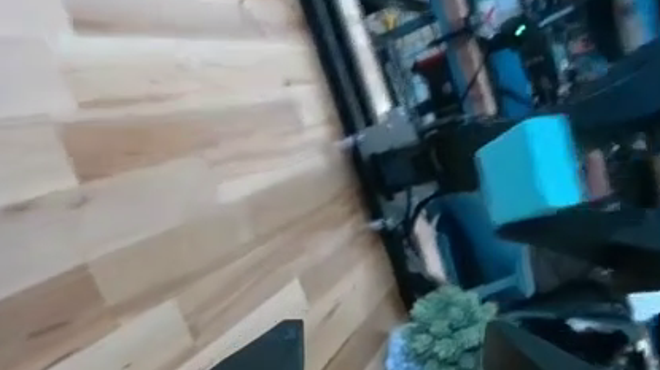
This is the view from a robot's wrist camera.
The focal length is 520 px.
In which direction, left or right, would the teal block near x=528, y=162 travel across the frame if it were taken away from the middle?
right
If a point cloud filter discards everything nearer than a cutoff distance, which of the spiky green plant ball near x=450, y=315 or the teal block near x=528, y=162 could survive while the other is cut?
the spiky green plant ball
